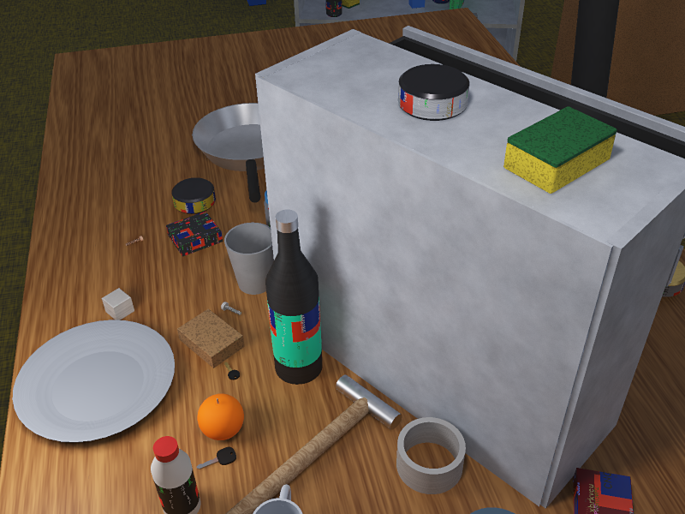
The sponge at [559, 149] and the box at [194, 233] differ in depth, and the closer of them is the sponge.
The camera is separated from the cup at [250, 264] by 1.28 m.
The depth of point [466, 266] is 0.88 m.
From the lens, the can at [193, 195] is about 1.51 m away.
